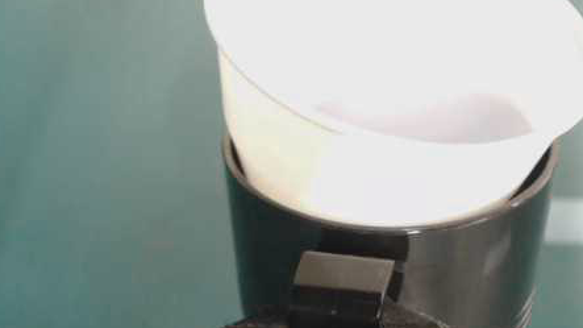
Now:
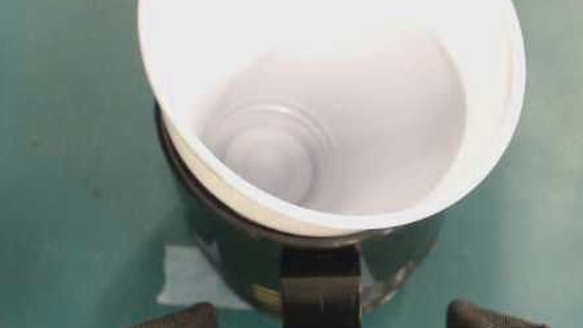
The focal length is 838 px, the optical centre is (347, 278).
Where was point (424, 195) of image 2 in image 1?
moved
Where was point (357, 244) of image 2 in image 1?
moved
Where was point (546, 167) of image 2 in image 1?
out of view
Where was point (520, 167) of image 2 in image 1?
out of view
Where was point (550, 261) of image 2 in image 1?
out of view
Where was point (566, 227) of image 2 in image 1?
out of view
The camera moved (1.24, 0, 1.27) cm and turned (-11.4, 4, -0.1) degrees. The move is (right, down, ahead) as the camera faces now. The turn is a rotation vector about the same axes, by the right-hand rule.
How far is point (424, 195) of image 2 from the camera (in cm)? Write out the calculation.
Match in image 1: it moved, so can't triangulate
Estimated depth ≈ 18.6 cm
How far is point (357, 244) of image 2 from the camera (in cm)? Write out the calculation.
Match in image 1: it moved, so can't triangulate
Estimated depth ≈ 18.3 cm
